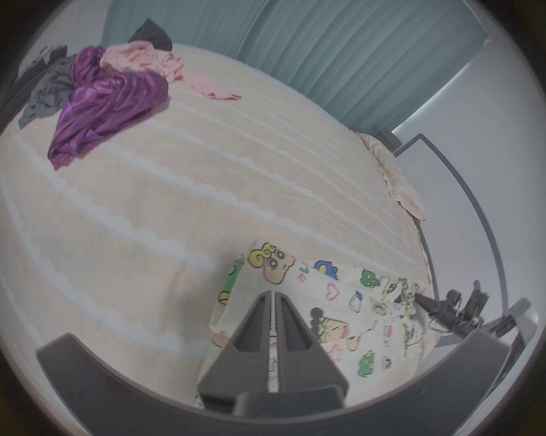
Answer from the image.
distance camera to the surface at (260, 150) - 9.7 in
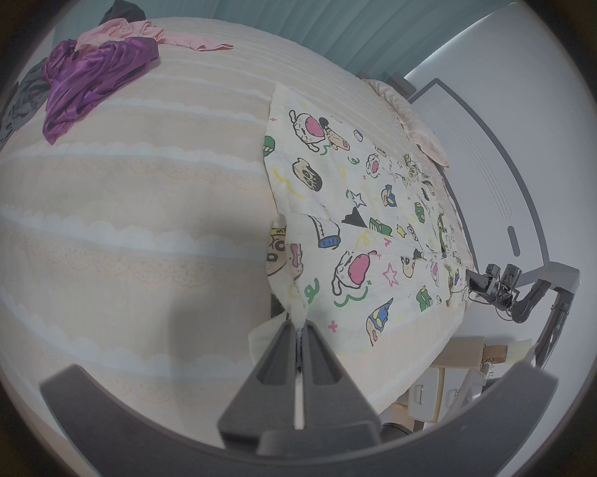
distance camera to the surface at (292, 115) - 6.5 in
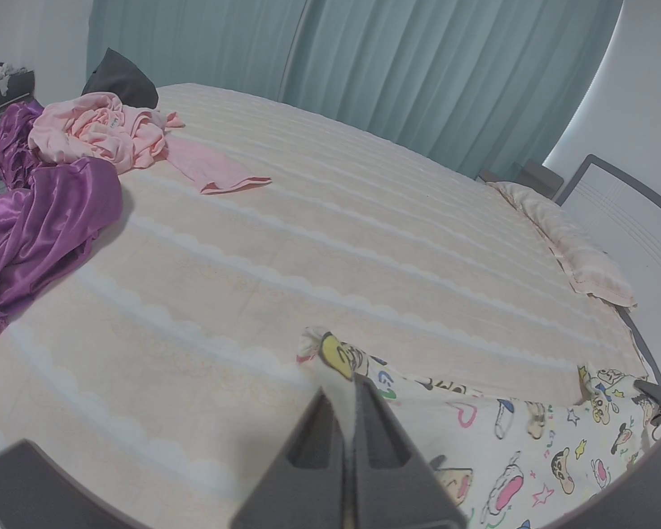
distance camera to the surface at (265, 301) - 7.3 in
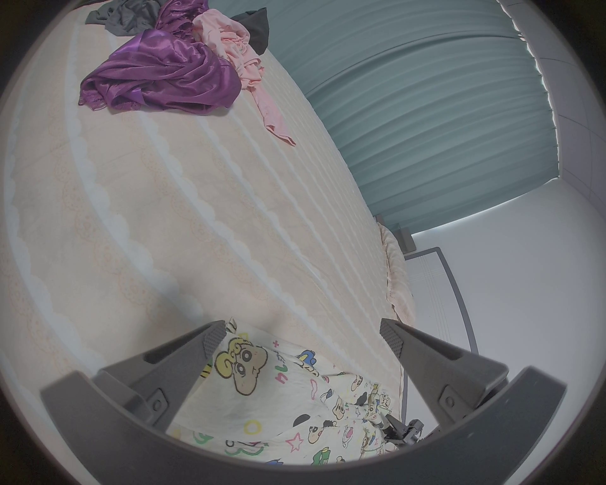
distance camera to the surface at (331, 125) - 43.6 in
